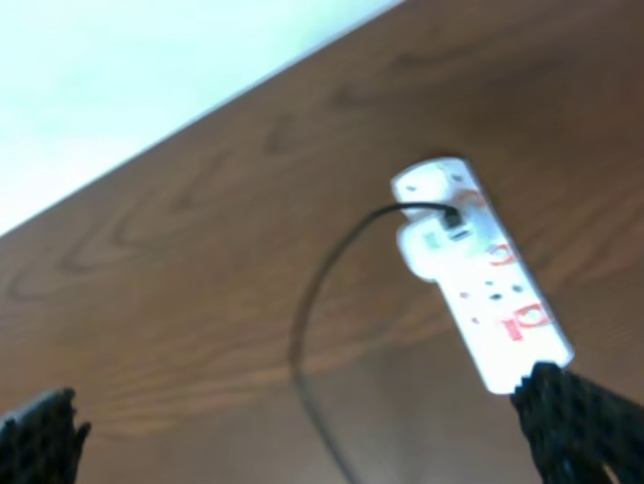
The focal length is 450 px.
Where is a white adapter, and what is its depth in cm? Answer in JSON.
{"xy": [461, 257], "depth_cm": 35.5}
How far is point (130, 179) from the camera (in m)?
0.609
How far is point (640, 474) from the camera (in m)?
0.061
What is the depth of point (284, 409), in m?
0.438
